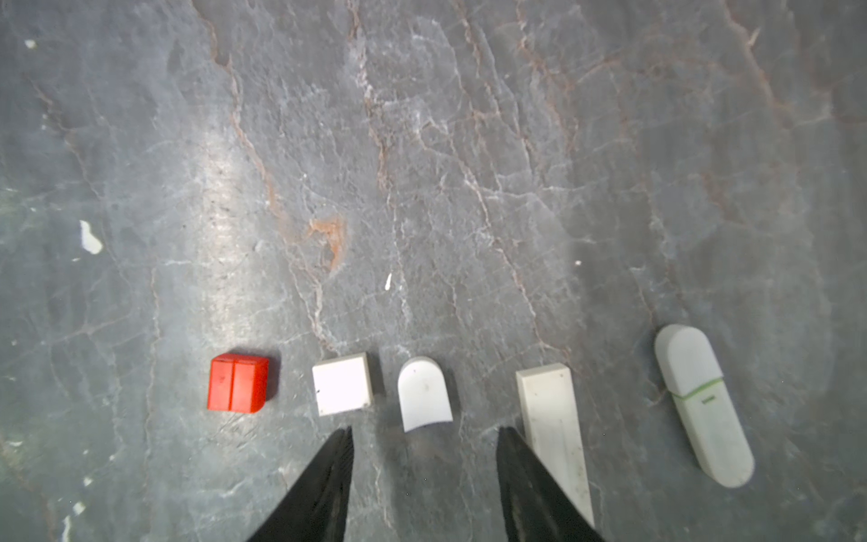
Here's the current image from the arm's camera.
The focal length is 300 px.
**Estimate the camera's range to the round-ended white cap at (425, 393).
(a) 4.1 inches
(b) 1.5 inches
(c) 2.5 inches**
a

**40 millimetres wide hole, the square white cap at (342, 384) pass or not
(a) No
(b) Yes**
b

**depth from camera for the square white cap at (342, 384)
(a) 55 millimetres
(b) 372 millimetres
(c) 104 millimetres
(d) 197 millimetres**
c

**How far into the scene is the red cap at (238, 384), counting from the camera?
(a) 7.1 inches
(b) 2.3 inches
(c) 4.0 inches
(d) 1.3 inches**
c

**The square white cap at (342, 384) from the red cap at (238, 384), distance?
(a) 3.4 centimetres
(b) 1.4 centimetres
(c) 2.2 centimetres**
a

